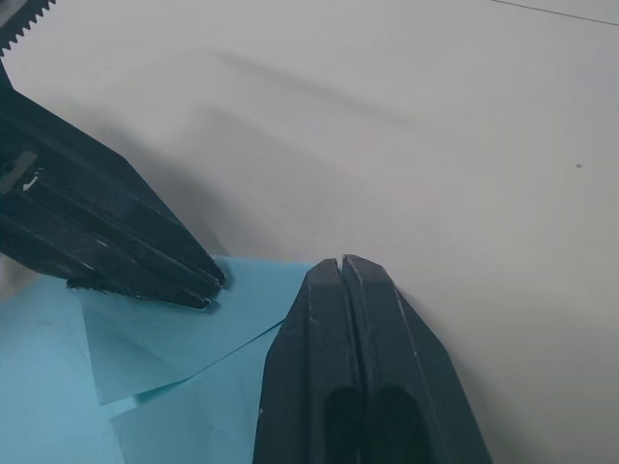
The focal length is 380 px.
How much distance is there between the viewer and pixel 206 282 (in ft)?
0.328

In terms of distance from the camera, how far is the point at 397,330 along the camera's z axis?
0.212ft

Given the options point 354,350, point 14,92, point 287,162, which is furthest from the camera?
point 287,162

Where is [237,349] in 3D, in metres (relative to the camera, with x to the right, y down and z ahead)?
(-0.018, 0.030, 0.094)

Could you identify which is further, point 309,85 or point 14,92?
point 309,85

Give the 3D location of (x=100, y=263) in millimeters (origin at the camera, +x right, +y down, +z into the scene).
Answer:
(-51, 8, 91)

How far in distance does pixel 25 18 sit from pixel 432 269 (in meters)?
0.129

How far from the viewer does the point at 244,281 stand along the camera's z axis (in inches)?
4.10

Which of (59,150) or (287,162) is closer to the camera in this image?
(59,150)

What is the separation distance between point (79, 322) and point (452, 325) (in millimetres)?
101

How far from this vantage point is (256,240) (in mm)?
116

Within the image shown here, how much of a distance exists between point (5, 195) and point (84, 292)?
0.134 ft

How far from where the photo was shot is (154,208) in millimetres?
94

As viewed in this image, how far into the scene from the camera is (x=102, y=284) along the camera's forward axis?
93 millimetres

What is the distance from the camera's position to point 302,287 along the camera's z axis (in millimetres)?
78

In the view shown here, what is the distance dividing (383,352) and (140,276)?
64mm

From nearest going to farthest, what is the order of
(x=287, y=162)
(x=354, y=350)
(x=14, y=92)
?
(x=354, y=350) < (x=14, y=92) < (x=287, y=162)

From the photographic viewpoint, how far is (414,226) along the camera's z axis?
106 mm

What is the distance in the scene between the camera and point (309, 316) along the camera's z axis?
68mm

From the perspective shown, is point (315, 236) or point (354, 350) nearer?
point (354, 350)

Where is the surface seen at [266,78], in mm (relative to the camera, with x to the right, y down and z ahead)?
(-18, -64, 159)

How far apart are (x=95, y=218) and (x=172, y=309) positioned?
3.1 cm

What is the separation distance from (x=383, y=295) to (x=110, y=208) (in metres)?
0.068
